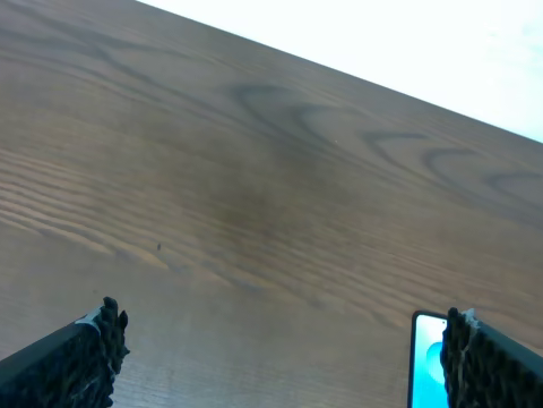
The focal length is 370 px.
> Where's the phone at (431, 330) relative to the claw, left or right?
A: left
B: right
B: right
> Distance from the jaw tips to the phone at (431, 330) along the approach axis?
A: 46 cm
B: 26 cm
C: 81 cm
B: 26 cm
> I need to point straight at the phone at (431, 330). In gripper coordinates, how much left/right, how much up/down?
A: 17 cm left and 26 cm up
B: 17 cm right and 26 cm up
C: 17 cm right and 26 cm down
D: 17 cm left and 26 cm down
C: 17 cm right and 26 cm down
